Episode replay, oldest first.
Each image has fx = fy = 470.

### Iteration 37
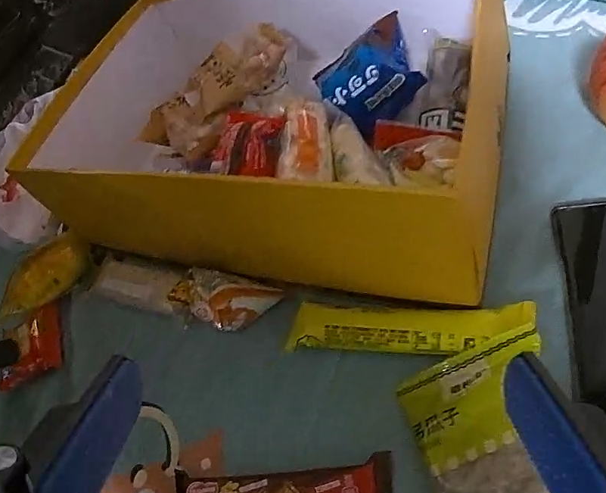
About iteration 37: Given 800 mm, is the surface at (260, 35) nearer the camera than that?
yes
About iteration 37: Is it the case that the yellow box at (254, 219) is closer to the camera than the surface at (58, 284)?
yes

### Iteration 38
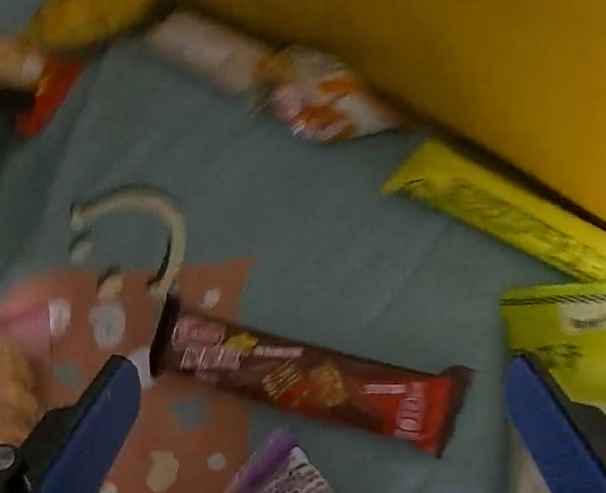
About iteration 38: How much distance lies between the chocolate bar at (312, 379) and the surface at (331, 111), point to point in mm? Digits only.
118
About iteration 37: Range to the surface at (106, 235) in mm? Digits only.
331

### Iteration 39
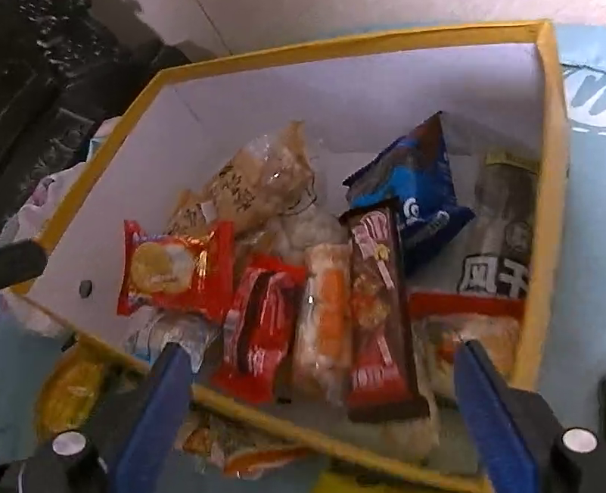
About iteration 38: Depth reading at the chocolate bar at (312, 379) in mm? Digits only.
175
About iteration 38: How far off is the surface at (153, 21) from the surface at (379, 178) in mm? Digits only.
198
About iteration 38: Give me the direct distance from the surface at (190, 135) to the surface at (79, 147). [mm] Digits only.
78
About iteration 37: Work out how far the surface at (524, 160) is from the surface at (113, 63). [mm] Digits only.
351
